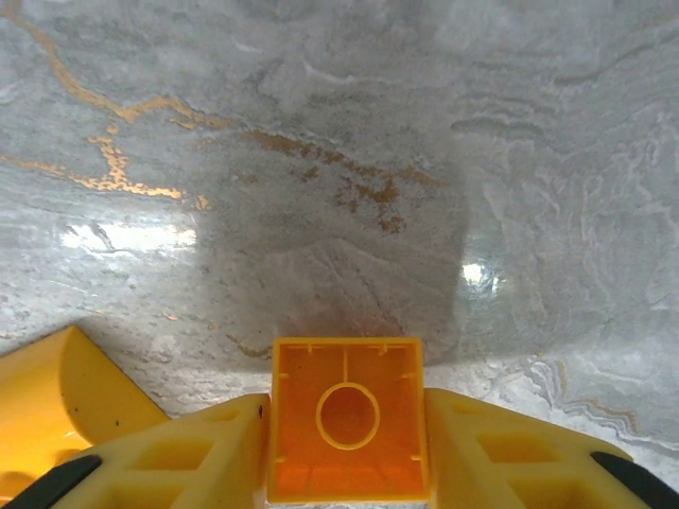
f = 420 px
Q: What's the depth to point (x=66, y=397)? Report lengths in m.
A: Around 0.086m
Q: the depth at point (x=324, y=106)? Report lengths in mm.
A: Around 73mm
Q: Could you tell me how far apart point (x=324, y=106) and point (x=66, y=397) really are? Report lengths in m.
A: Around 0.079m
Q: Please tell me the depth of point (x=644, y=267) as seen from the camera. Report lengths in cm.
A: Around 9.3cm
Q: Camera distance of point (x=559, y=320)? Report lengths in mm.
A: Around 99mm
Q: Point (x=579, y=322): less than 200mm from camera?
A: Yes
